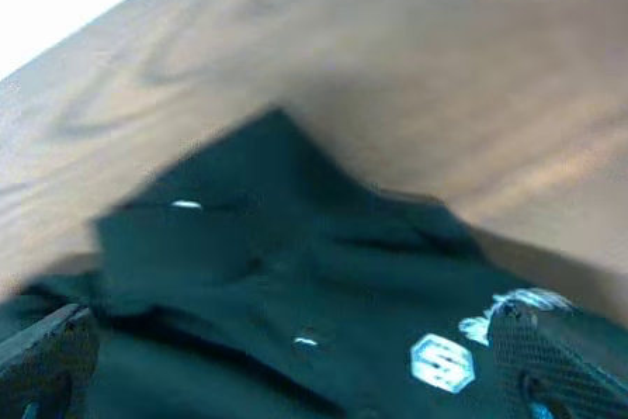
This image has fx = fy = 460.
distance gripper fingertips→the embroidered white hexagonal logo seen at [441, 364]?
a: 15.2cm
b: 7.7cm
a
